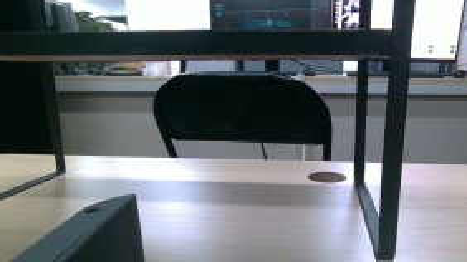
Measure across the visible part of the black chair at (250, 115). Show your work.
Physical span ≈ 39.9 cm
Opposite edges: (154, 113), (330, 117)
Apparent span = √((330 - 154)² + (117 - 113)²) = 176 px
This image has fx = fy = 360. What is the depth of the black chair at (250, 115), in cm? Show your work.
Distance = focal length · physical span / apparent span = 360 · 39.9 / 176 = 81.6 cm
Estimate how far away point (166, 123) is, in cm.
82.7
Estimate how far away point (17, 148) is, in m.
1.31
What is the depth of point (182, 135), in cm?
83.9
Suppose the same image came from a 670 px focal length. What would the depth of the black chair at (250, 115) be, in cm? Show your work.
Distance = focal length · physical span / apparent span = 670 · 39.9 / 176 = 151.9 cm
